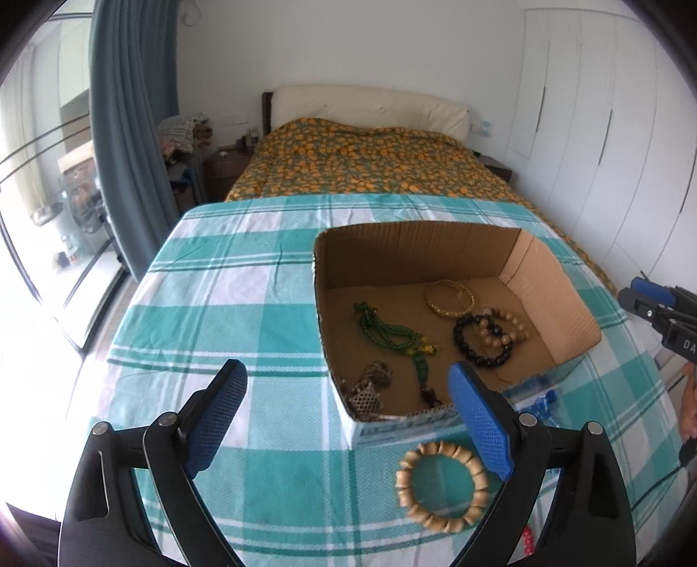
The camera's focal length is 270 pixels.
What is the distance between the open cardboard box at pixel 553,279 and pixel 233,392, measured point to point? A rough figure will do. Approx. 359 mm
quick check: the orange-patterned cover at pixel 370,162 or pixel 467,211 closer to cam? Pixel 467,211
What depth does the camera see the open cardboard box at pixel 553,279 at? A rough figure will do. Approx. 270 mm
Camera-to-pixel 233,392 range? A rough figure will do. Approx. 96 mm
For this photo, is the metal pendant at pixel 367,392 or pixel 282,118 closer to the camera? The metal pendant at pixel 367,392
